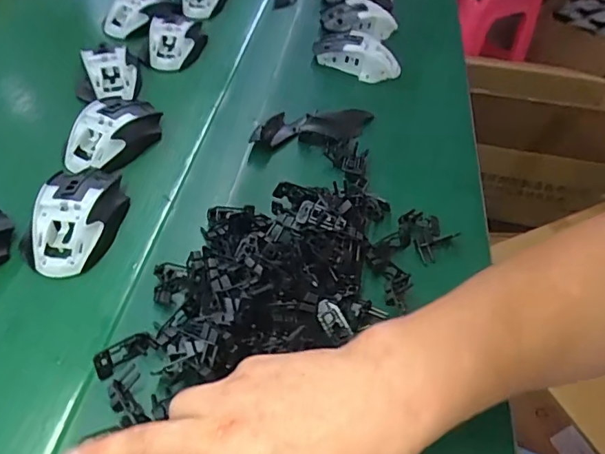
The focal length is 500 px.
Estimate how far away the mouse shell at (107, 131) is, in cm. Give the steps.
Endpoints: (67, 137), (161, 137)
True span: about 9.7 cm
Span in the image = 161 - 67 = 94 px
Distance = focal length * true span / span in the image = 500 * 9.7 / 94 = 51.6 cm
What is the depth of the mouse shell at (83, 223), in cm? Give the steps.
Endpoints: (68, 171), (68, 278)
True span: about 9.4 cm
Span in the image = 278 - 171 = 107 px
Distance = focal length * true span / span in the image = 500 * 9.4 / 107 = 43.9 cm
